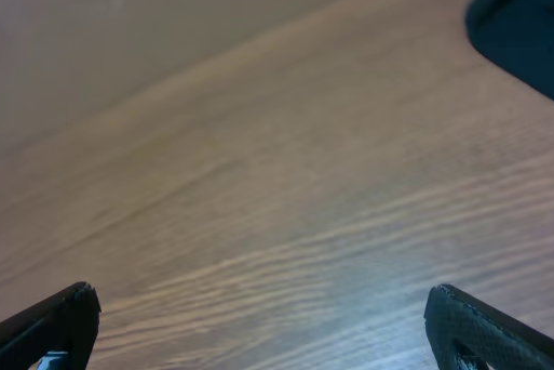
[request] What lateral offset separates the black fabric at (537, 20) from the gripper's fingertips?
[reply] Best guess: 268 mm right.
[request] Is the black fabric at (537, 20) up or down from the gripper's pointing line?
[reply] You'd move up.
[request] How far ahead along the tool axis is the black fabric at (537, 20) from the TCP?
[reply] 301 mm ahead.
